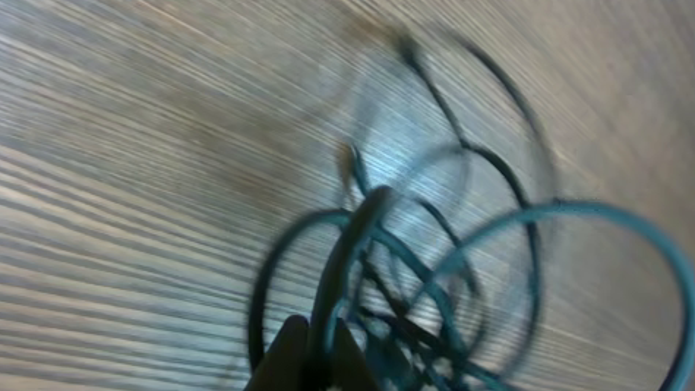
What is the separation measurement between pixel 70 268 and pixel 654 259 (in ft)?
1.768

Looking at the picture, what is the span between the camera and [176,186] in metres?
0.213

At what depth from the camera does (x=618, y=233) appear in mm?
451

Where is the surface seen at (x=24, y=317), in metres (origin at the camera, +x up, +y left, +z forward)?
(-0.052, 0.138, 0.196)

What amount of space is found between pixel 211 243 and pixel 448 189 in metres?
0.156

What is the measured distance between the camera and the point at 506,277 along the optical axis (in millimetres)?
378

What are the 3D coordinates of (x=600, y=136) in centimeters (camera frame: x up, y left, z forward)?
(4.7, -20.0, 38.5)

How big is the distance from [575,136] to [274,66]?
254 mm

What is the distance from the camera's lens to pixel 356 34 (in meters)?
0.237

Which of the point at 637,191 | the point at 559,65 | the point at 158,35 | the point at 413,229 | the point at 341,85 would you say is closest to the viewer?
the point at 158,35

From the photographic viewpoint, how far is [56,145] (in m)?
0.181

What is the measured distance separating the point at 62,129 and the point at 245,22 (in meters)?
0.088

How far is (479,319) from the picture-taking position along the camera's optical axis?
0.376 metres

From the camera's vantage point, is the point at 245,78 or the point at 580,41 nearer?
the point at 245,78

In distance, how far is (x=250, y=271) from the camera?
9.84 inches

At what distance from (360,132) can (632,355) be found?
48.5cm

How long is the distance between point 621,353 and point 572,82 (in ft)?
1.149

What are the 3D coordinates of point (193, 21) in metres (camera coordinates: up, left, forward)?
(0.074, 0.065, 0.193)

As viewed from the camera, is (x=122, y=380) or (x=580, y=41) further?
(x=580, y=41)

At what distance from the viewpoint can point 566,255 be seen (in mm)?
415

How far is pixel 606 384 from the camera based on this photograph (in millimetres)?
550

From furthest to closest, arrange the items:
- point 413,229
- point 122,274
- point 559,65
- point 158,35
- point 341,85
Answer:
point 559,65 → point 413,229 → point 341,85 → point 122,274 → point 158,35

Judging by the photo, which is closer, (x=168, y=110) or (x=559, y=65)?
(x=168, y=110)
